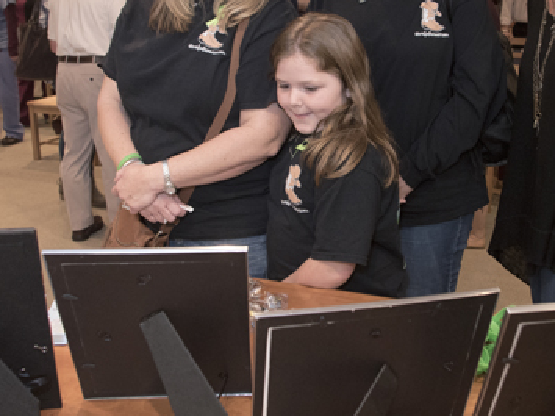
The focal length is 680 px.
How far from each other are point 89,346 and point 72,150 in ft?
9.96

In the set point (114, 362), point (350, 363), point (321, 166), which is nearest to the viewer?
point (350, 363)

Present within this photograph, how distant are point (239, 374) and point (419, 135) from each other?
0.80 metres

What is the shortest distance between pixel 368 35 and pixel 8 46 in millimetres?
5397

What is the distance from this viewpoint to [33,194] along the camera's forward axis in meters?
4.94

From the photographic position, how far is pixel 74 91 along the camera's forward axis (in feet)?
12.8

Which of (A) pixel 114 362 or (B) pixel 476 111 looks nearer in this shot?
(A) pixel 114 362

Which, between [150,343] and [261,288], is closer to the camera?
[150,343]

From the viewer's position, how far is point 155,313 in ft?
3.61

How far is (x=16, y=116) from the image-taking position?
639cm

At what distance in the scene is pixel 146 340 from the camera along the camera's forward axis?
1.11m

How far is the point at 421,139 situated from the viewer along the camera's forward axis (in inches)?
64.5

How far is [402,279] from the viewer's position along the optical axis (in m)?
1.64

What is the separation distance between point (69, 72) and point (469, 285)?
97.3 inches

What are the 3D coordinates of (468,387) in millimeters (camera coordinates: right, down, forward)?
(303, 283, 1073)

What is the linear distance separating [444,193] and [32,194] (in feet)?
12.7

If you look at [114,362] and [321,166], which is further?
[321,166]

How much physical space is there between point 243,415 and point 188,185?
55 cm

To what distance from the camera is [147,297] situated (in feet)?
3.57

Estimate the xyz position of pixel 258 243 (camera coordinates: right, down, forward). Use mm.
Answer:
(-43, 84, 1658)

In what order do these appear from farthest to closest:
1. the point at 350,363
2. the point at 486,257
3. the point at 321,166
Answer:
the point at 486,257, the point at 321,166, the point at 350,363

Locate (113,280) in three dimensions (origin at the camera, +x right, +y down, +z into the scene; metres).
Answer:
(-0.25, 0.11, 1.07)

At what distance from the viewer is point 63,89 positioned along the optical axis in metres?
3.93
